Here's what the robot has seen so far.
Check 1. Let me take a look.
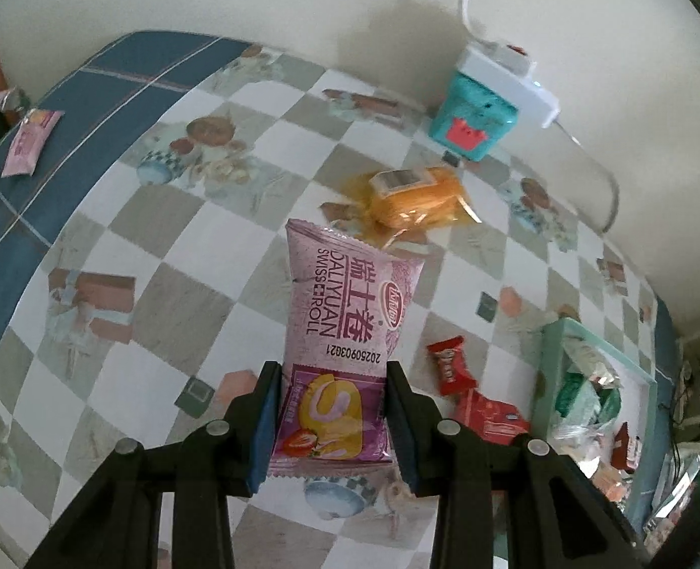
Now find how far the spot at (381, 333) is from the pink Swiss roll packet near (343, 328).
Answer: Approximately 1.4cm
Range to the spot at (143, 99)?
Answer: Approximately 24.9cm
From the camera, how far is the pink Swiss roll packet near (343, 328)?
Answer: Approximately 10.8cm
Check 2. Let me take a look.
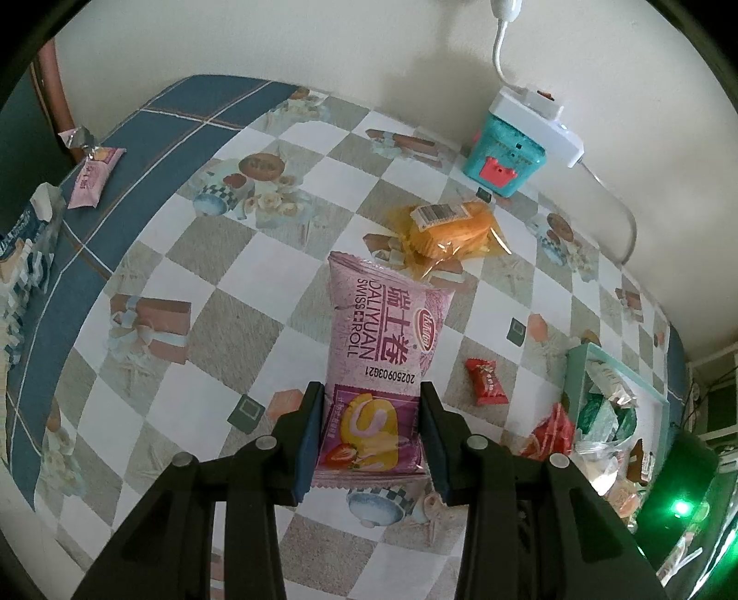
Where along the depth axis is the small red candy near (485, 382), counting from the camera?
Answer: Approximately 20.4cm
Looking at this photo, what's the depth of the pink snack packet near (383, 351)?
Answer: Approximately 11.0cm
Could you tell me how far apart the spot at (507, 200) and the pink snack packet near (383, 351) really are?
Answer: Approximately 31.4cm
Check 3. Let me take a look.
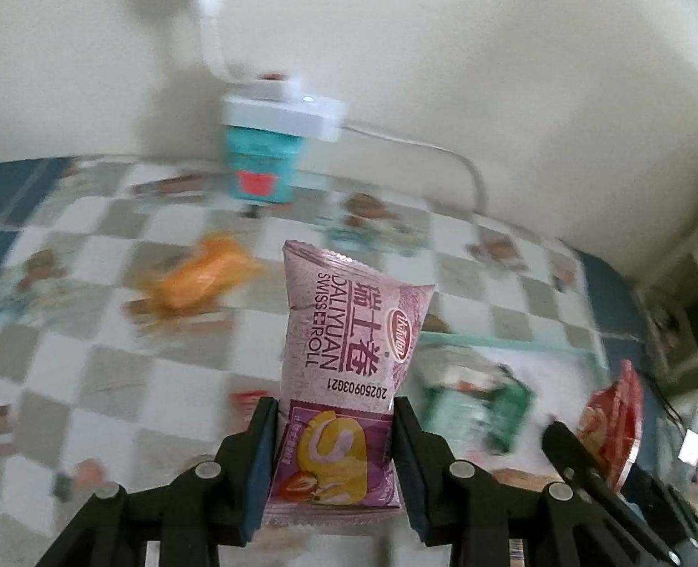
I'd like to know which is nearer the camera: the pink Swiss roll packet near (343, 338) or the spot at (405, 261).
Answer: The pink Swiss roll packet near (343, 338)
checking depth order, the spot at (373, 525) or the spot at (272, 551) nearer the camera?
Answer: The spot at (272, 551)
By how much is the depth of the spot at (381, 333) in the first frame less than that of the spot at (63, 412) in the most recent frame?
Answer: 8.5cm
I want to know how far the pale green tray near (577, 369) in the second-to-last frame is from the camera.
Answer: Approximately 22.4cm
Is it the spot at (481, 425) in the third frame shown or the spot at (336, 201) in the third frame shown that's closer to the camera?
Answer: The spot at (481, 425) in the third frame shown
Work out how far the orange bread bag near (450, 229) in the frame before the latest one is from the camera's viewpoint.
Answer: Approximately 21.8cm
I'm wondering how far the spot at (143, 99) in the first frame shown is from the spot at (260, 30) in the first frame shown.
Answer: Approximately 19.1cm
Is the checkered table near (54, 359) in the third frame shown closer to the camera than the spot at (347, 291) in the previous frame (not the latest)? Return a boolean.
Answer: False
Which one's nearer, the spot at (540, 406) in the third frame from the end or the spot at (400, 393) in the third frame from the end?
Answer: The spot at (400, 393) in the third frame from the end
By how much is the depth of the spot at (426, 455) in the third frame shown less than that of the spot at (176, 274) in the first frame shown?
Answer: 11.6cm
